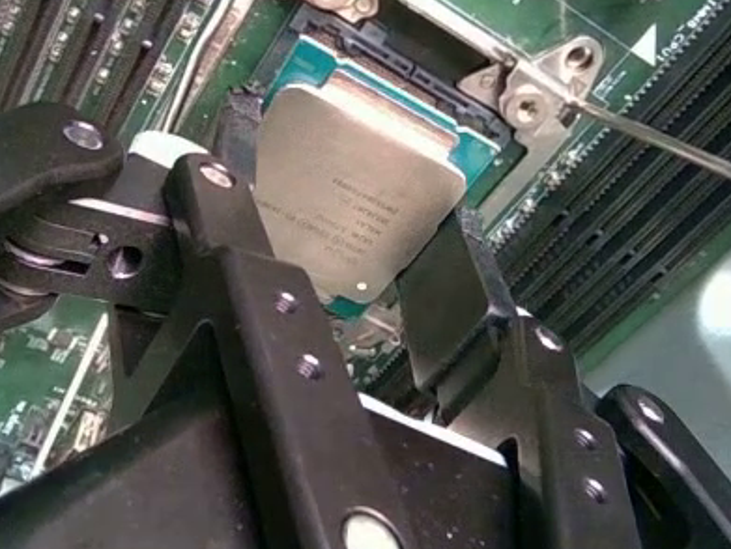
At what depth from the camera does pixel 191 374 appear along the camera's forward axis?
8.6 cm

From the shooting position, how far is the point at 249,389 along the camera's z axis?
73 millimetres

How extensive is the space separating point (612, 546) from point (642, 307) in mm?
117

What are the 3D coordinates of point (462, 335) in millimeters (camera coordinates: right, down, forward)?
(17, 10, 131)

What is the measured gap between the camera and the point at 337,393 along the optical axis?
0.252 ft

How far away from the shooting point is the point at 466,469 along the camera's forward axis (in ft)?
0.295

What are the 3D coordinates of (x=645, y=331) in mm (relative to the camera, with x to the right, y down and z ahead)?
(70, 14, 194)

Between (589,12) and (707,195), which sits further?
(707,195)

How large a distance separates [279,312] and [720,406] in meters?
0.126

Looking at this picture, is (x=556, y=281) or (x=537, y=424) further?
(x=556, y=281)

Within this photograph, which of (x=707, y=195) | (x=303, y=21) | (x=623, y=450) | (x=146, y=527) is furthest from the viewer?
(x=707, y=195)

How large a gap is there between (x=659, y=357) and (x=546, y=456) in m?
0.108

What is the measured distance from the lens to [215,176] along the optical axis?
0.108 metres

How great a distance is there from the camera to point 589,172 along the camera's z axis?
0.538 ft

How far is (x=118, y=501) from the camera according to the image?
0.060m

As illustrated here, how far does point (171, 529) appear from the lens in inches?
2.39

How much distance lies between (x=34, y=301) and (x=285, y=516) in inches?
2.17

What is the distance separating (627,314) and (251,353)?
135 mm

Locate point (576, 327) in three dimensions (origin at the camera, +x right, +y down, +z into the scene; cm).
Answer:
(5.2, 1.3, 19.0)

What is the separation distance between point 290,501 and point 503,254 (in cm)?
12.1

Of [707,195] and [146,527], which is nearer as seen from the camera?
[146,527]

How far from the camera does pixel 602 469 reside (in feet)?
0.311

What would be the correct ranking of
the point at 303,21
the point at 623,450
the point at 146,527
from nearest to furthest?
the point at 146,527
the point at 623,450
the point at 303,21
